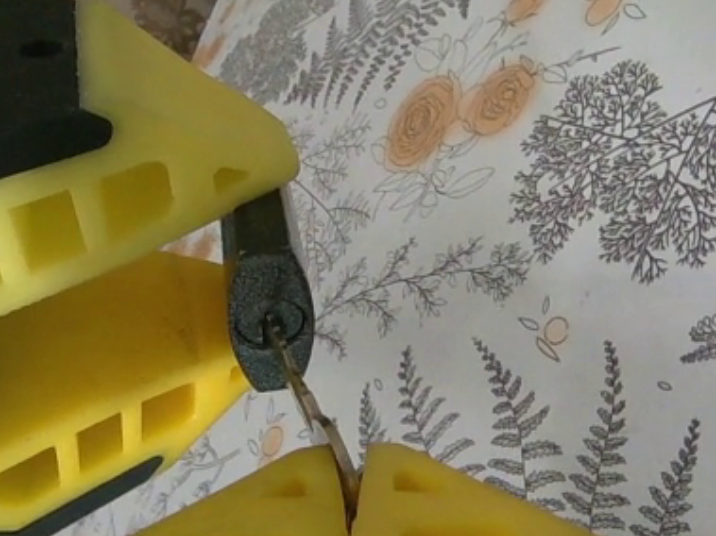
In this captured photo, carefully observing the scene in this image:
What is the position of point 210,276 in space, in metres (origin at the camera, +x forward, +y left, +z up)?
(0.134, 0.027, -0.001)

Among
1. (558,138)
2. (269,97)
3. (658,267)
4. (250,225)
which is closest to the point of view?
(250,225)

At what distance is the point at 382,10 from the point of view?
34.2 cm

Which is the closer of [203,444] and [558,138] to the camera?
[558,138]

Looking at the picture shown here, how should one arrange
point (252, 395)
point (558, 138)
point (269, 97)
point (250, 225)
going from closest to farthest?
point (250, 225) < point (558, 138) < point (252, 395) < point (269, 97)

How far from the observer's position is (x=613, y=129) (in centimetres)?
19.8

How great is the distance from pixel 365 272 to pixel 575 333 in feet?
0.32

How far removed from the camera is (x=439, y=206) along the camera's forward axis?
24.7 cm

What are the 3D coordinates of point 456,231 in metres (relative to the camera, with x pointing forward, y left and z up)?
(0.235, -0.031, 0.012)

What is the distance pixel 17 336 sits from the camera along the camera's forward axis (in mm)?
120

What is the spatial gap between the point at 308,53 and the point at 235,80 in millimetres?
102

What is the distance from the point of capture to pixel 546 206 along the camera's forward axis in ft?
0.68

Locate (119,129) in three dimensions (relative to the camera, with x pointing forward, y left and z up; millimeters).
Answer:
(89, 29, 17)

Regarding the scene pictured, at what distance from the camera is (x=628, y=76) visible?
0.657 feet

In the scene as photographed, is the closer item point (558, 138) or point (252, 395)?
point (558, 138)

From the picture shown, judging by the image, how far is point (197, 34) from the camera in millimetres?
694

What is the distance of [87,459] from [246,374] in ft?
0.09

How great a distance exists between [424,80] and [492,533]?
23.5 centimetres

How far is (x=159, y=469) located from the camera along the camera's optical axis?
0.13 metres

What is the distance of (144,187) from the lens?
0.10 meters

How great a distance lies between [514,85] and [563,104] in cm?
2.6

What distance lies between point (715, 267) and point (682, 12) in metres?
0.08
